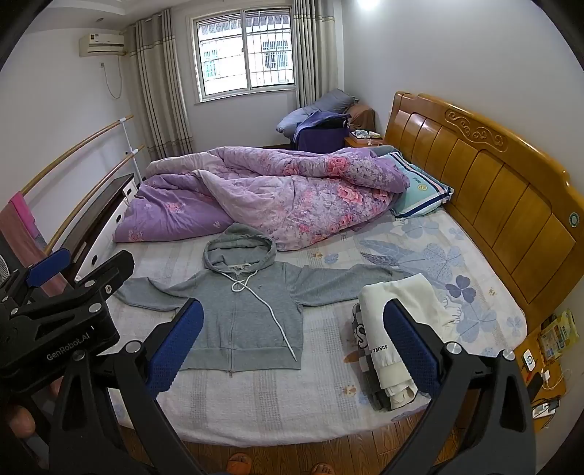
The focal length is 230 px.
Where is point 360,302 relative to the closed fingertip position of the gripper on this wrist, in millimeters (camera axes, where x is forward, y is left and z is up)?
(477, -196, -147)

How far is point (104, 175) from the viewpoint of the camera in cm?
189.5

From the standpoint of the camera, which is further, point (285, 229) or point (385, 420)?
point (285, 229)

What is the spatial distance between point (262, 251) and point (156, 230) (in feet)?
1.91

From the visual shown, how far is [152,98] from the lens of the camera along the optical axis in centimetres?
226.3

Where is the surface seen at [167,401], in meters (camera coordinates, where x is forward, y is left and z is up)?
(0.481, 0.385, -0.504)

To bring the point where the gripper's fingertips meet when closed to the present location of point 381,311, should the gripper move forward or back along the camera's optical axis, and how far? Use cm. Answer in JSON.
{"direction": "forward", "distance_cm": 41.9}

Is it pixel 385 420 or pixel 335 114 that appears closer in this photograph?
pixel 385 420

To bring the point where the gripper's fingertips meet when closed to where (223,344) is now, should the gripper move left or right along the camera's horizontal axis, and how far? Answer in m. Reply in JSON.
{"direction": "left", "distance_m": 0.222}

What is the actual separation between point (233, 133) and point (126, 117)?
161.7 centimetres

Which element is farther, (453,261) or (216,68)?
(216,68)

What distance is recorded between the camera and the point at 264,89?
2670mm

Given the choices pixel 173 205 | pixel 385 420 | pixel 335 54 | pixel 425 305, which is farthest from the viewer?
pixel 335 54

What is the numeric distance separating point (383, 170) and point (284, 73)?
8.813 ft

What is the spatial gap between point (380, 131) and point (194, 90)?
253.1 centimetres

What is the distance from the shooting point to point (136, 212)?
107.2 centimetres

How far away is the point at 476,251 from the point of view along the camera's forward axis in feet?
2.76

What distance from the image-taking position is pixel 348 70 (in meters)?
2.35

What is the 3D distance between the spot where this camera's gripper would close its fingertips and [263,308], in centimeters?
66.0

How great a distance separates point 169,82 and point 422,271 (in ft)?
11.35

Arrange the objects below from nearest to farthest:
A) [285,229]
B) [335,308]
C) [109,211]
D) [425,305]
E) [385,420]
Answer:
[385,420] → [425,305] → [335,308] → [285,229] → [109,211]

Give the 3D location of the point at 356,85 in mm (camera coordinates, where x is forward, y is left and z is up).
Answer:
(2282, -807, 1927)

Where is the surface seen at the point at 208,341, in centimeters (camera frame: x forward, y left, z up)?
(64.8, 27.5, -34.0)

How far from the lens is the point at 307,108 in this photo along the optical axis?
248.4 cm

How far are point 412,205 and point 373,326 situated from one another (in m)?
0.80

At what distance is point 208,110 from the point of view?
2.70 metres

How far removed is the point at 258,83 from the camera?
2672 millimetres
